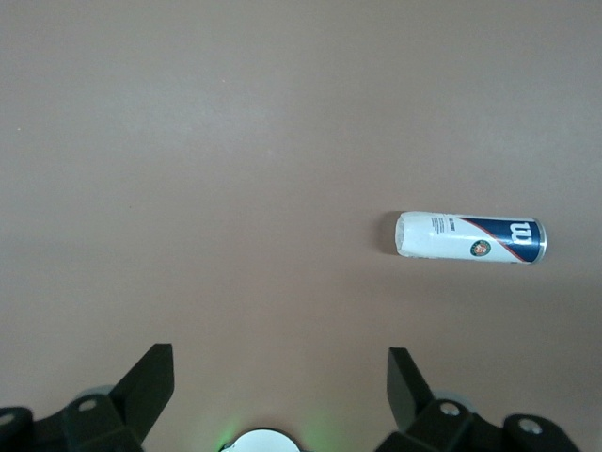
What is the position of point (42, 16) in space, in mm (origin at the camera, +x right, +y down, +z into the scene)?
(-427, -349, 593)

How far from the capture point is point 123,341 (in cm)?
68.8

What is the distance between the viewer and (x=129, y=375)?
0.404ft

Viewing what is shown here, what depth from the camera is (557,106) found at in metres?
0.583

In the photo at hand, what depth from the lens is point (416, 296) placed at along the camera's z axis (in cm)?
64.7

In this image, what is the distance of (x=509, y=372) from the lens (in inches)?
26.14

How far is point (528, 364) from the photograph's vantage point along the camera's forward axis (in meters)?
0.660

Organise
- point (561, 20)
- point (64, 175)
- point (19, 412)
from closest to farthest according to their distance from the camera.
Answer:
point (19, 412), point (561, 20), point (64, 175)

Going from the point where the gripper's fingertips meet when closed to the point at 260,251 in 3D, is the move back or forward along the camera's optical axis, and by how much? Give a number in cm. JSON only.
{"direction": "forward", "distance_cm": 48.1}

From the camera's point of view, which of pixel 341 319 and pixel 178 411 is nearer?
pixel 341 319

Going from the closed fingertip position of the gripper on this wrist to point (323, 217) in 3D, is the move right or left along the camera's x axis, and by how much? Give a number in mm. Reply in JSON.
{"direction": "right", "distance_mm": 43}

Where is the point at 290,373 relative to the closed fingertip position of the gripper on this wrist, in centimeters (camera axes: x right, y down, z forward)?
(-1.6, 20.7, 51.9)

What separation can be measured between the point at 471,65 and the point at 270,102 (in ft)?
1.077

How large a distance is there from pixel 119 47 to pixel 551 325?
0.883 meters

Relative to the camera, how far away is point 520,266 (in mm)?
630

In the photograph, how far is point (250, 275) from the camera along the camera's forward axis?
654 millimetres

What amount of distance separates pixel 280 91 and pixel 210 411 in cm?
60.6

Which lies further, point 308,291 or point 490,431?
point 308,291

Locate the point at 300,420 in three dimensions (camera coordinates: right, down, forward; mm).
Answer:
(-7, 367, 699)

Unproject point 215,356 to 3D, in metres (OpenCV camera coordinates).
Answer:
(-0.166, 0.238, 0.684)

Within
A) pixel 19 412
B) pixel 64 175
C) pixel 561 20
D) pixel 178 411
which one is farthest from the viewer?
pixel 178 411

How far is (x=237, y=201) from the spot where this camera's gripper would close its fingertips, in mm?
492

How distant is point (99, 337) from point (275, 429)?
38.1 cm

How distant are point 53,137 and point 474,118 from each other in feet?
2.344

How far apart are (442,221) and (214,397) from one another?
53.0 cm

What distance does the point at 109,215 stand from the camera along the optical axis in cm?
64.6

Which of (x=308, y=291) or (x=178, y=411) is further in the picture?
(x=178, y=411)
